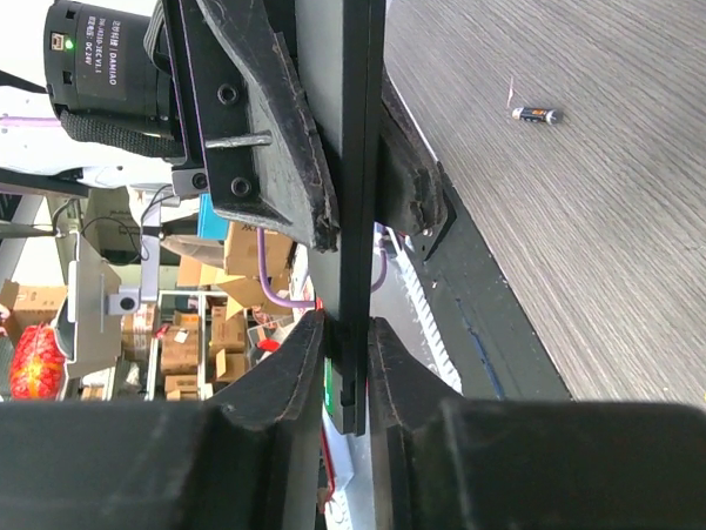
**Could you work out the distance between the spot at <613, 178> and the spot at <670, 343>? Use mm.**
99

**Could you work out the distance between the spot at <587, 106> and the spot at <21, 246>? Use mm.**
4682

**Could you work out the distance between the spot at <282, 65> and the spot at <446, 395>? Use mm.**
86

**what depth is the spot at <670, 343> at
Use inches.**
9.2

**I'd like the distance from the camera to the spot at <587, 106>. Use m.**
0.288

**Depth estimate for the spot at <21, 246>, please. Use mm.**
3901

